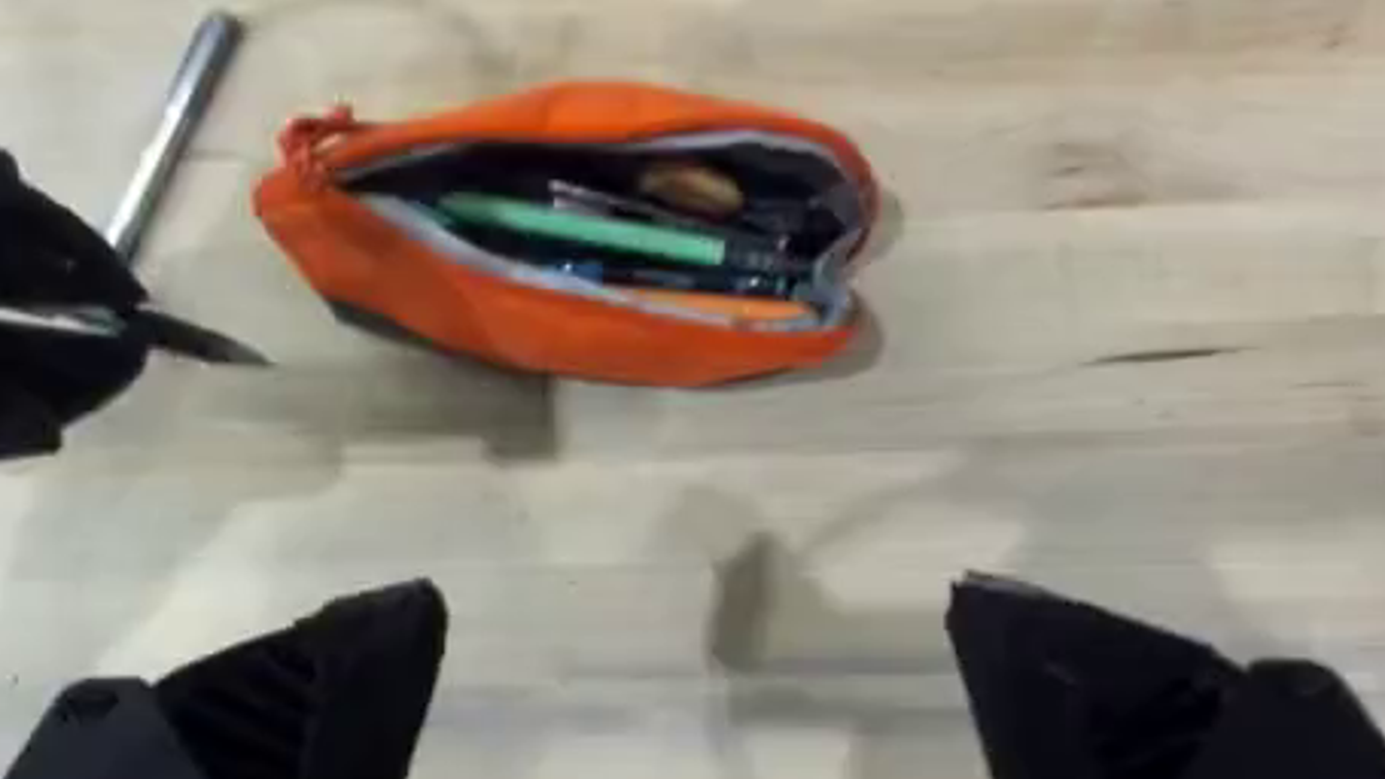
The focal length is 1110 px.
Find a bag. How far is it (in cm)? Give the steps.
Position in the image: (598, 229)
Endpoints: (256, 193), (850, 256)
Span in pixels = √((850 − 256)² + (256 − 193)²) = 597 px
Real span ≈ 21.4 cm
Distance from the camera = focal length × real span ÷ span in pixels = 1110 × 21.4 ÷ 597 = 39.8 cm
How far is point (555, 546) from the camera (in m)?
0.46
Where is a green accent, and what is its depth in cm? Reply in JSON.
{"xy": [680, 244], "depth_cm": 41.5}
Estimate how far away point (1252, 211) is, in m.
0.42
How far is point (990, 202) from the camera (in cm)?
43.2
